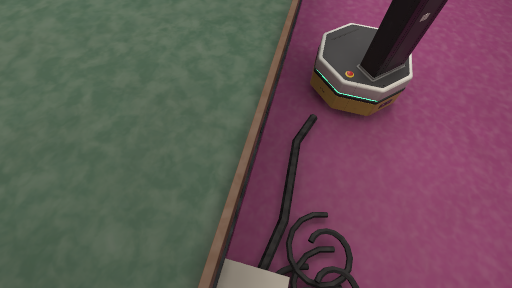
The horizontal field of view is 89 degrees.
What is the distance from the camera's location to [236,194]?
21.28 inches

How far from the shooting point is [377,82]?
1.413 meters

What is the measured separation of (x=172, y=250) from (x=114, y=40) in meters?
0.647

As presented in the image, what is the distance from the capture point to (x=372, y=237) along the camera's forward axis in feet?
4.154

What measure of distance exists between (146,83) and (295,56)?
1354mm

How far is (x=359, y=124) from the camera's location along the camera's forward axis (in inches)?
62.51

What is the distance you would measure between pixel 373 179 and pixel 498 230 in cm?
63.0

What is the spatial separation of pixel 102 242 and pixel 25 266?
13.6 cm

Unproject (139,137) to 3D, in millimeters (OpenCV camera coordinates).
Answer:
(-280, -16, 632)

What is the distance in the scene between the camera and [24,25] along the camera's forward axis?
2.655ft

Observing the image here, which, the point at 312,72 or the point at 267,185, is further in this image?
the point at 312,72

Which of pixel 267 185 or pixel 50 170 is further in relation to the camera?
pixel 267 185

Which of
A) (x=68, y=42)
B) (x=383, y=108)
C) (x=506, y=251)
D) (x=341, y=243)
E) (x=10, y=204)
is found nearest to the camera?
(x=10, y=204)

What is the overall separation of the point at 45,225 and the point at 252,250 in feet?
2.847

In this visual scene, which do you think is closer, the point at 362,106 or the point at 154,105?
the point at 154,105

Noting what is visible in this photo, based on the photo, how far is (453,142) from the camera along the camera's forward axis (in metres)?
1.550

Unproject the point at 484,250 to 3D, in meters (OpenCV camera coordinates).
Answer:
(1.094, 0.510, 1.256)

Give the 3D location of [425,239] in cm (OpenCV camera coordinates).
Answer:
(82.1, 46.3, 127.1)

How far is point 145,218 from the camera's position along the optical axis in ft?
1.770

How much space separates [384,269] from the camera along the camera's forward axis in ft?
3.933

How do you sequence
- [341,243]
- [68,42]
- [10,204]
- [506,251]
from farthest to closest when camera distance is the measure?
[506,251] > [341,243] > [68,42] > [10,204]

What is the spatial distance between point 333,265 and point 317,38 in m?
1.543

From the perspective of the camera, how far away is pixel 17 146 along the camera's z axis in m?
0.608
